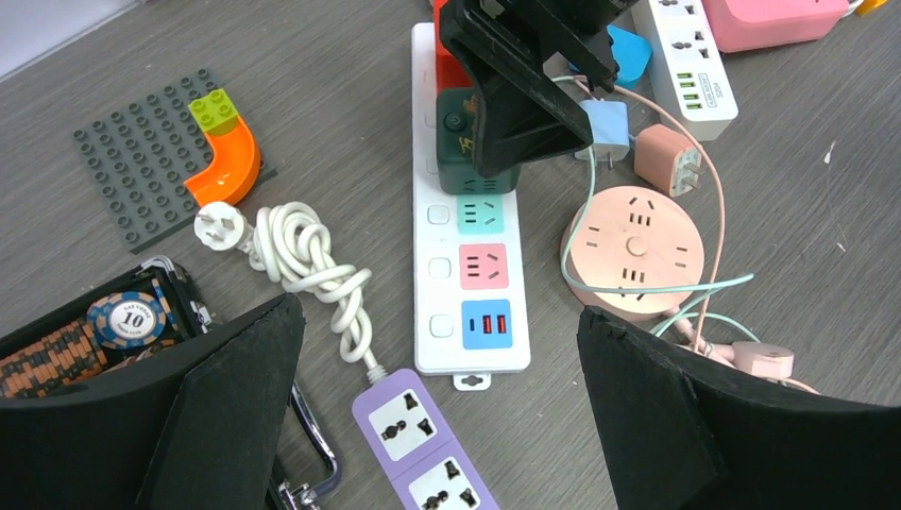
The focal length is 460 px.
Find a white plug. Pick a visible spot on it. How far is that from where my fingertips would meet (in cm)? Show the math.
Where the fingertips would meet: at (440, 313), depth ≈ 14.9 cm
White plug: at (223, 231), depth ≈ 32.4 cm
Ahead = object depth - fingertip depth = 32.4 - 14.9 = 17.5 cm
Right of the fingertips ≈ -15.7 cm
Down from the fingertips ≈ -3.6 cm
Distance = √(ahead² + right² + down²) = √(17.5² + (-15.7)² + (-3.6)²) = 23.8 cm
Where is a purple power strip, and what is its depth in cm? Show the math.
Position in the image: (439, 448)
Edge pixels: (388, 476), (454, 436)
Apparent span = √((454 - 388)² + (476 - 436)²) = 77 px
True span ≈ 4.8 cm
Depth = focal length · true span / apparent span = 460 · 4.8 / 77 = 28.7 cm
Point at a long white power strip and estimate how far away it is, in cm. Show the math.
Position in the image: (468, 252)
Edge pixels: (414, 207), (517, 206)
Apparent span = √((517 - 414)² + (207 - 206)²) = 103 px
True span ≈ 7.7 cm
Depth = focal length · true span / apparent span = 460 · 7.7 / 103 = 34.4 cm
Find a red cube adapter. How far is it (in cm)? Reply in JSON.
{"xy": [752, 23], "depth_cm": 39.5}
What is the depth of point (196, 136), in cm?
38.6
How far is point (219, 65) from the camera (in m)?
0.421
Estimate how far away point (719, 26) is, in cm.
40.5
